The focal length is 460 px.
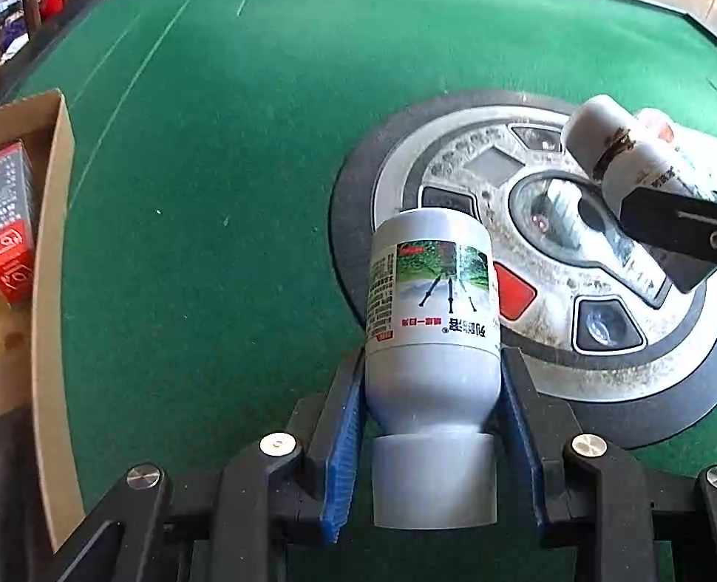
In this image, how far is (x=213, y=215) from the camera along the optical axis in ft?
0.69

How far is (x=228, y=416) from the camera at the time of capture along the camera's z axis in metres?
0.16

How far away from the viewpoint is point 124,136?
24.7cm

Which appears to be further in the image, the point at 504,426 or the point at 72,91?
the point at 72,91

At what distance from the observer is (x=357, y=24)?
333 millimetres

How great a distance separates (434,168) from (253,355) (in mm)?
131

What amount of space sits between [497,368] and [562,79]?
11.29 inches

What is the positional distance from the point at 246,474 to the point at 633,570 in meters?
0.06

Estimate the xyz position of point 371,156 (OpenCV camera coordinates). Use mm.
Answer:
(6, -71, 233)

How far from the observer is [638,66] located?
12.77 inches

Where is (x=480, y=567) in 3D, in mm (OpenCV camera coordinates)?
(36, 92, 126)

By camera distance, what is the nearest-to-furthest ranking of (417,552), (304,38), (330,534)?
(330,534), (417,552), (304,38)

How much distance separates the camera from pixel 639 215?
128mm

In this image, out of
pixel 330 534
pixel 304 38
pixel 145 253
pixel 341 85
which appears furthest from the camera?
pixel 304 38

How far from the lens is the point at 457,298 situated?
10.4 cm

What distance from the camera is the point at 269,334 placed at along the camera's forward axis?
6.93 inches

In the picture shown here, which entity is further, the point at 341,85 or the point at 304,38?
the point at 304,38

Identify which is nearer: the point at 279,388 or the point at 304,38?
the point at 279,388

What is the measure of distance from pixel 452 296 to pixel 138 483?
7.8cm

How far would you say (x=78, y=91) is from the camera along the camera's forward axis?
0.28 metres

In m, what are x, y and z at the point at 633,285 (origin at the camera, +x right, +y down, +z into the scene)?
(0.128, -0.001, 0.186)

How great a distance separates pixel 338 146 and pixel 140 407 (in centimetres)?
16.3

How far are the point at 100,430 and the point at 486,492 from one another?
0.14 m
